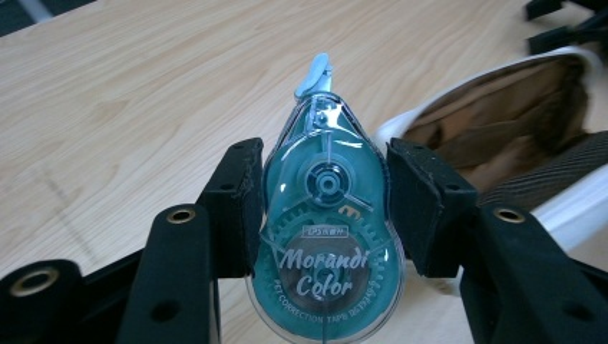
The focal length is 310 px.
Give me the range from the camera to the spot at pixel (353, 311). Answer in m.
0.083 meters
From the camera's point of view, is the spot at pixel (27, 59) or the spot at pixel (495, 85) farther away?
The spot at pixel (27, 59)
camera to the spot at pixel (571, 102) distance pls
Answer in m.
0.257 meters
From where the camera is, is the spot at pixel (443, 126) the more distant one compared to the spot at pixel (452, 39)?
Nope
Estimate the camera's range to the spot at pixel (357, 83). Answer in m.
0.339 meters
